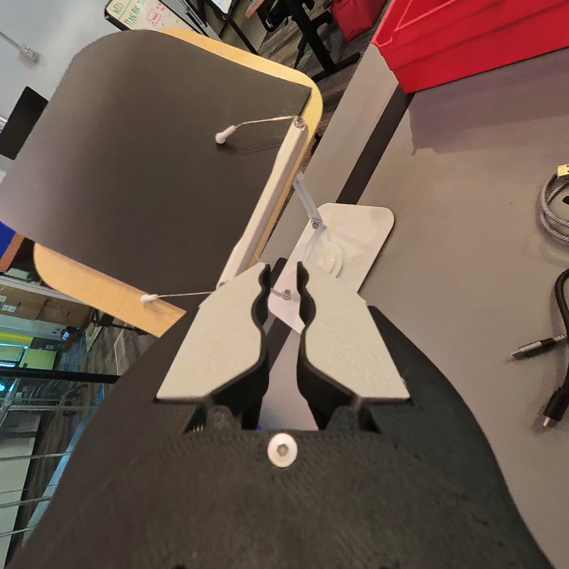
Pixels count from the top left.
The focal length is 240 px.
How far away from the viewer does the surface at 553,164 sit?
[a] 23.9cm
[b] 46.1cm
[c] 88.6cm
[d] 170.6cm
Answer: [a] 23.9cm
How far away does the surface at 316,324 sit from the point where this was shot?
[a] 8.5cm
[b] 15.8cm
Answer: [a] 8.5cm
How far is the surface at 76,31 away from the surface at 357,343?
[a] 487.5cm
[b] 874.2cm
[c] 1567.7cm
Answer: [a] 487.5cm
How much distance lies between the surface at 111,363 and the surface at 261,239, point to point?
[a] 242.4cm
[b] 423.2cm
Answer: [b] 423.2cm
how about the surface at 111,363, is it farther than 500cm from the camera
[a] No
[b] Yes
Answer: [a] No
Let me check the distance from the surface at 553,164 to the surface at 48,449.
[a] 2967.8cm
[b] 615.6cm
[c] 6516.3cm
[d] 1351.6cm
Answer: [b] 615.6cm
What depth does the camera see the surface at 357,343 at?
[a] 16.3cm
[b] 7.8cm
Answer: [b] 7.8cm
